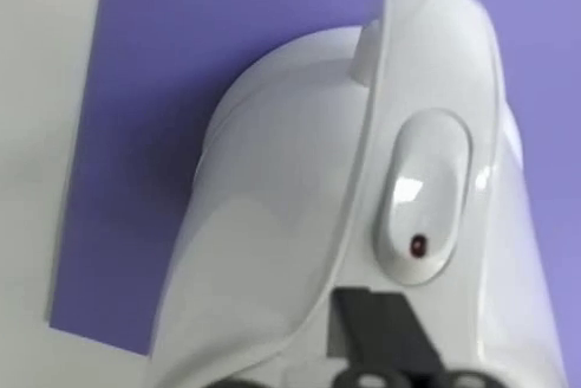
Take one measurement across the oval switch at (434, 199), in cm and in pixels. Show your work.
Real size: about 1.8 cm
Opposite edges: (385, 187), (463, 207)
Size in the image = sqrt((463 - 385)^2 + (207 - 187)^2) = 81 px
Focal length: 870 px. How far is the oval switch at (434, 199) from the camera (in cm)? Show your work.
Depth = focal length * real size / size in the image = 870 * 1.8 / 81 = 19.3 cm
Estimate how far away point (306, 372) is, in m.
0.180
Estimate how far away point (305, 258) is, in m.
0.223
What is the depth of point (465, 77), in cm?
20.1
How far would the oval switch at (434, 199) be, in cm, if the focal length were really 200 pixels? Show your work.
Depth = focal length * real size / size in the image = 200 * 1.8 / 81 = 4.4 cm
